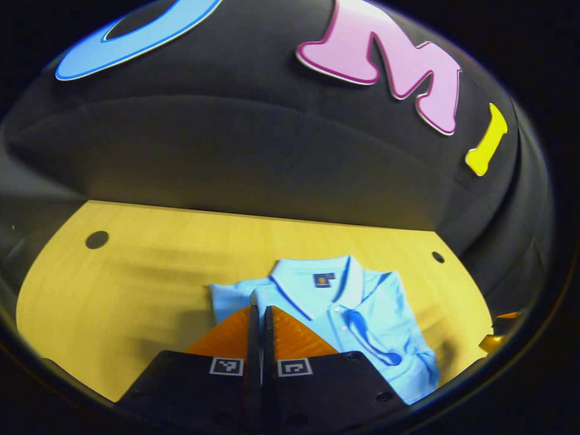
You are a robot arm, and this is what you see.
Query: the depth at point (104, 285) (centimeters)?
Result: Close to 16.0cm.
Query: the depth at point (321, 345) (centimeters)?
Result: Close to 7.8cm.
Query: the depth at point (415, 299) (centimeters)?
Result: Close to 28.9cm.
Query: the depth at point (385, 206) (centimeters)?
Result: Close to 38.9cm.
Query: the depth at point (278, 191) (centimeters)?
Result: Close to 32.8cm.
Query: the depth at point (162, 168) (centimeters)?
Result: Close to 24.5cm.
